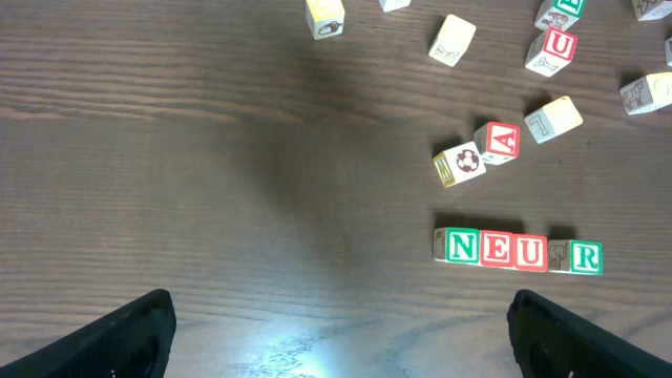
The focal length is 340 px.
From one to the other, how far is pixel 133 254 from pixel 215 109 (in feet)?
0.490

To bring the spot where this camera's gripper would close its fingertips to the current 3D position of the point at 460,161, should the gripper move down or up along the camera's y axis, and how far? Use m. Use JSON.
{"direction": "up", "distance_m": 0.058}

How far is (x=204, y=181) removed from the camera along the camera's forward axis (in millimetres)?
311

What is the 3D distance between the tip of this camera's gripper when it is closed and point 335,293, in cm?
21.5

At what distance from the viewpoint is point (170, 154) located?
1.028ft

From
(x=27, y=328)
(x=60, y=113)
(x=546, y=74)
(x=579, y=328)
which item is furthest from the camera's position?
(x=546, y=74)

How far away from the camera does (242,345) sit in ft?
0.950

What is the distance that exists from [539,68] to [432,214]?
0.627ft

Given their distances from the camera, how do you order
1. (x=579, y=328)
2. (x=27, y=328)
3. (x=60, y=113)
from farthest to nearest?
(x=60, y=113) → (x=27, y=328) → (x=579, y=328)

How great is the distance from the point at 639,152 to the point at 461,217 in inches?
8.09

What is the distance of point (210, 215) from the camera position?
12.06 inches

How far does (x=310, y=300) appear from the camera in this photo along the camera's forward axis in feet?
0.984

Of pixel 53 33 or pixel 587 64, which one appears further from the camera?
pixel 587 64

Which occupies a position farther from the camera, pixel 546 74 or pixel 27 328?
pixel 546 74

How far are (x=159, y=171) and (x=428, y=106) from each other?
26.4cm

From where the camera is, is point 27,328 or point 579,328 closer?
point 579,328

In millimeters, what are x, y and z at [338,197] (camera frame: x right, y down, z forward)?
(0, 8, 317)

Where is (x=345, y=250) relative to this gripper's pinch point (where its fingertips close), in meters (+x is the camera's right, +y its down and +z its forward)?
(0.008, 0.022, 0.214)

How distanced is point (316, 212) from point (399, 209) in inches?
3.04

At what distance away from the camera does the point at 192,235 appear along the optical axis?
302 mm

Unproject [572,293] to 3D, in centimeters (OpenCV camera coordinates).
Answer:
(22.0, 9.8, 31.7)

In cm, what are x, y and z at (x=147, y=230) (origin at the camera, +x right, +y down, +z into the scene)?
(-16.9, 3.6, 30.1)

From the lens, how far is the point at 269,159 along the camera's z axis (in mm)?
319

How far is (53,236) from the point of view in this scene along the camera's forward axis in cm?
29.4

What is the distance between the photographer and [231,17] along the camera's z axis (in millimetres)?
340

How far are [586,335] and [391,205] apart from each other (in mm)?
253

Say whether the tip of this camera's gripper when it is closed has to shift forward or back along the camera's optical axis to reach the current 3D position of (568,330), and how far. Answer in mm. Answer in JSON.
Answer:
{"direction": "back", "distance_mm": 26}
